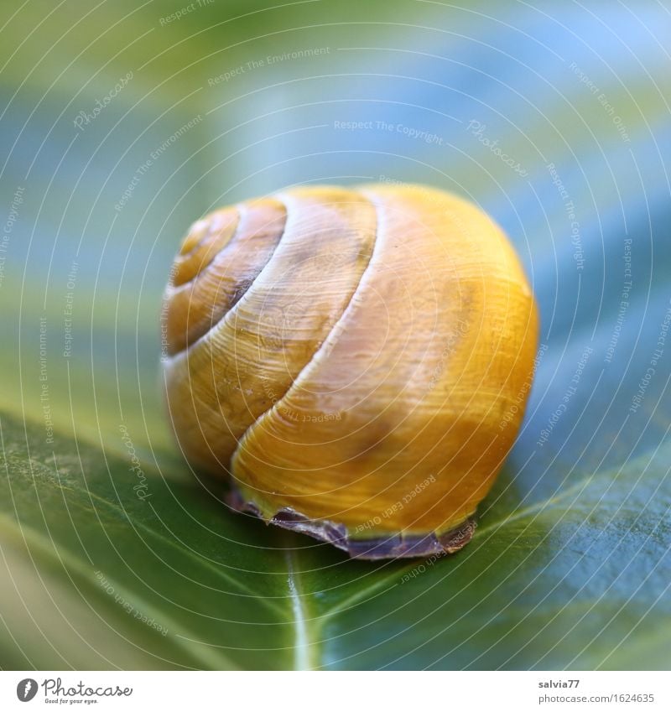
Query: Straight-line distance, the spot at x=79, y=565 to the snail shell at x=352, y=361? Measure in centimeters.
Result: 2.0cm
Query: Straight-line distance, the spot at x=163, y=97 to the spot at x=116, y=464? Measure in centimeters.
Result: 2.1cm
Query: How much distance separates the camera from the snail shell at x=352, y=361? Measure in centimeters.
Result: 4.6cm
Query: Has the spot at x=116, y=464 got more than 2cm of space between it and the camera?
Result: yes
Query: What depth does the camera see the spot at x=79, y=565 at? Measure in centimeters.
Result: 5.2cm
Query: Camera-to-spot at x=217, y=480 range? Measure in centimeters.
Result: 5.1cm
